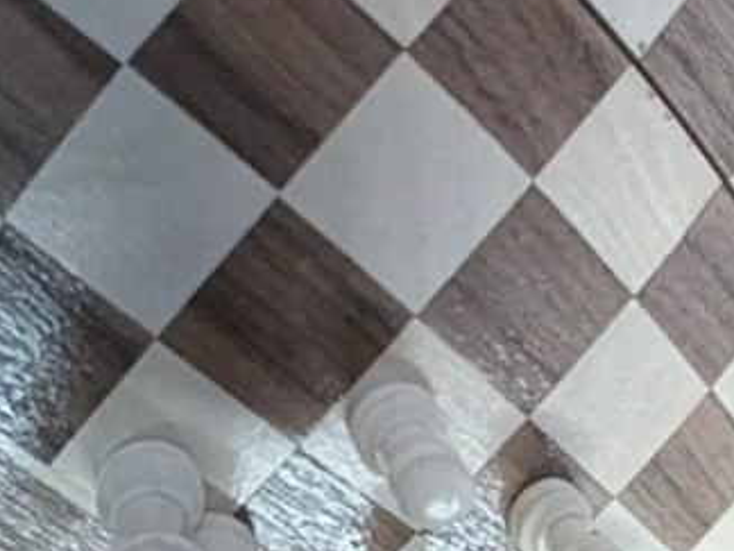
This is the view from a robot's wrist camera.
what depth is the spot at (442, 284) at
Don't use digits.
Thirteen centimetres.
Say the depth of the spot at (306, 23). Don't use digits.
Eleven centimetres.
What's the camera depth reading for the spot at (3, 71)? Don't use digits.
Ten centimetres.
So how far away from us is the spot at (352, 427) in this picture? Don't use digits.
Thirteen centimetres.
